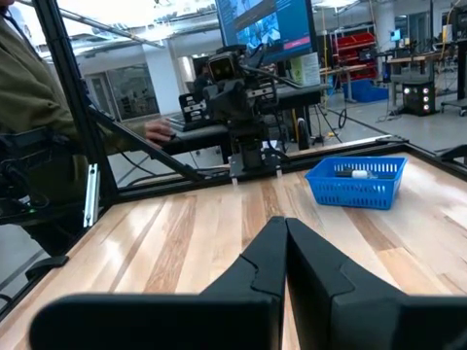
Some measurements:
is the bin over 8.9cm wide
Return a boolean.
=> True
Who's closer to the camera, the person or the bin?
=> The bin.
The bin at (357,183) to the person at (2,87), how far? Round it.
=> 78cm.
